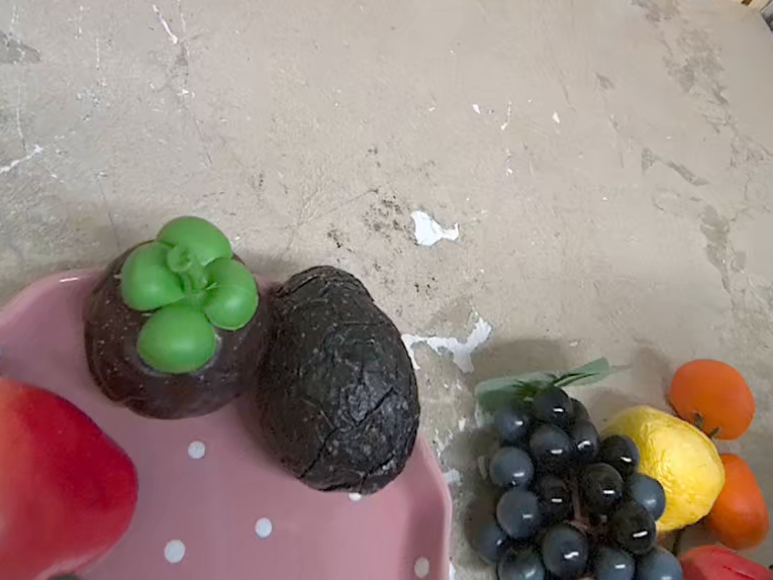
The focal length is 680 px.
> Which way, leftward or rightward in the camera's view, must the green-topped mangosteen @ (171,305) be slid to knock into the lemon?
A. rightward
B. leftward
A
> Does moving the green-topped mangosteen a short way to the left in the image take it farther from the lemon?
A. no
B. yes
B
